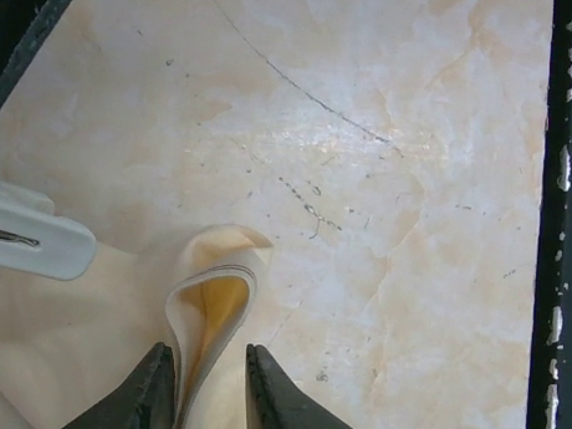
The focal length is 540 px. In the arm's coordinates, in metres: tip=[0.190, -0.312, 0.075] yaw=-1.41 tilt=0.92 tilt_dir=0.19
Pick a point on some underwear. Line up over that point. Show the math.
Underwear: at (214, 302)
Spot straight below the gripper: (211, 354)
Gap right in the image ≈ 0.001 m
Gap up in the image ≈ 0.017 m
Image right, in the arm's axes = (cos(yaw), sin(yaw)) = (cos(-1.41), sin(-1.41)) = (0.160, -0.987)
Image up, in the arm's axes = (-sin(yaw), cos(yaw)) = (0.987, 0.160)
Move = gap right × image right + gap up × image up = 0.001 × (0.160, -0.987) + 0.017 × (0.987, 0.160) = (0.017, 0.002) m
Target = tip + move = (0.190, -0.312) + (0.017, 0.002) = (0.207, -0.310) m
Length of the move = √(0.017² + 0.002²) = 0.017 m
Already lined up (within 0.02 m)? 0.017 < 0.02, so yes
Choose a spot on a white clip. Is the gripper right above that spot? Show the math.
White clip: at (15, 234)
Spot straight below the gripper: (211, 354)
Gap right in the image ≈ -0.042 m
Gap up in the image ≈ 0.030 m
Image right, in the arm's axes = (cos(yaw), sin(yaw)) = (cos(-1.41), sin(-1.41)) = (0.160, -0.987)
Image up, in the arm's axes = (-sin(yaw), cos(yaw)) = (0.987, 0.160)
Move = gap right × image right + gap up × image up = -0.042 × (0.160, -0.987) + 0.030 × (0.987, 0.160) = (0.023, 0.046) m
Target = tip + move = (0.190, -0.312) + (0.023, 0.046) = (0.213, -0.266) m
Length of the move = √(0.023² + 0.046²) = 0.051 m
Lined up (within 0.02 m)? 0.051 ≥ 0.02, so no
